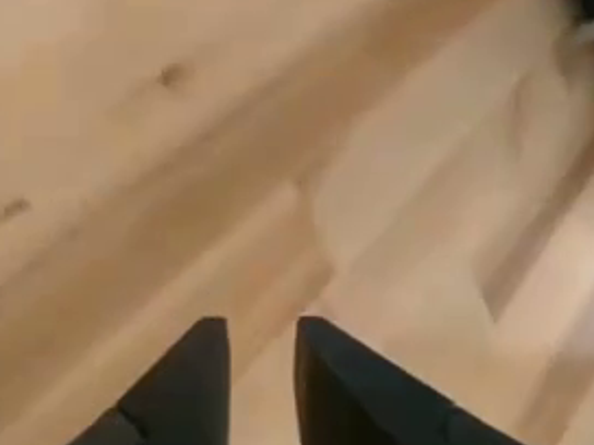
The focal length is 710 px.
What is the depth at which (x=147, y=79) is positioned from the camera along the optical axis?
23.6cm

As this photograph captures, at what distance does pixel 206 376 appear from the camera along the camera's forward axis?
0.271 feet

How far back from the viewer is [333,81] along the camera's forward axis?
302 mm

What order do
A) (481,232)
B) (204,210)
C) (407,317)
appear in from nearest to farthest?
(204,210)
(407,317)
(481,232)

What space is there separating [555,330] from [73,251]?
29.7cm

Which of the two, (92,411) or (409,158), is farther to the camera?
(409,158)

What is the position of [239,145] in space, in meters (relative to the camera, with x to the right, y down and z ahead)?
(-0.022, -0.029, 0.262)

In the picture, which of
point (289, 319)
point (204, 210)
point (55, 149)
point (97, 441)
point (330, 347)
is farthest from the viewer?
point (289, 319)

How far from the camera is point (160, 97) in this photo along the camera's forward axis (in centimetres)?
23.9

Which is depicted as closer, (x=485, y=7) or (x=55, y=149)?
(x=55, y=149)

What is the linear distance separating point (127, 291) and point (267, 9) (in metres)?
0.126

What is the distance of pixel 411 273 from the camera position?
1.073ft

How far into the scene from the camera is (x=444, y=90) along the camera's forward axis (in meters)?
0.358

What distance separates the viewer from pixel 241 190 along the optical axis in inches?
10.26

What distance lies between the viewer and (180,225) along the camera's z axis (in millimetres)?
240

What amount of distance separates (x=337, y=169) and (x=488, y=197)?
0.370 feet

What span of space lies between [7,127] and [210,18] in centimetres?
9.2

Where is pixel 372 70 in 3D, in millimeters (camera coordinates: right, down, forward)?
(32, -67, 321)

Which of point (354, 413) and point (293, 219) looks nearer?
point (354, 413)

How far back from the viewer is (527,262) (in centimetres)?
39.8

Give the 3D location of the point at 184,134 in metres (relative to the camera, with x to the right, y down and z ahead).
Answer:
(-0.040, -0.031, 0.245)

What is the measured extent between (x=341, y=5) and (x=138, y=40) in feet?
0.359

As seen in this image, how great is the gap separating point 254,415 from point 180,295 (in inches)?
2.13
